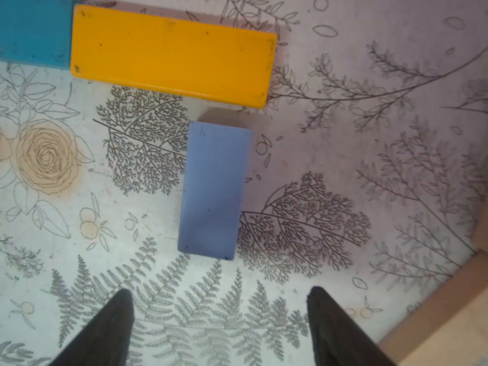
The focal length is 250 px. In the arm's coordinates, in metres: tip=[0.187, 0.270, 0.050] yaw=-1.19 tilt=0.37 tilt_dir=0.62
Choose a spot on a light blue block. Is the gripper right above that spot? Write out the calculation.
Light blue block: pixel (3, 23)
Where the gripper would land: (227, 254)
Error right in the picture: about -0.105 m
Error up in the picture: about 0.108 m
Picture right, in the arm's axes = (cos(yaw), sin(yaw)) = (cos(-1.19), sin(-1.19)) = (0.372, -0.928)
Picture up, in the arm's axes = (-sin(yaw), cos(yaw)) = (0.928, 0.372)
Move = error right * picture right + error up * picture up = -0.105 * (0.372, -0.928) + 0.108 * (0.928, 0.372) = (0.061, 0.138) m
Goal = tip + move = (0.187, 0.270) + (0.061, 0.138) = (0.248, 0.408) m
Length of the move = sqrt(0.061^2 + 0.138^2) = 0.151 m
Lined up (within 0.02 m)? 0.151 >= 0.02, so no
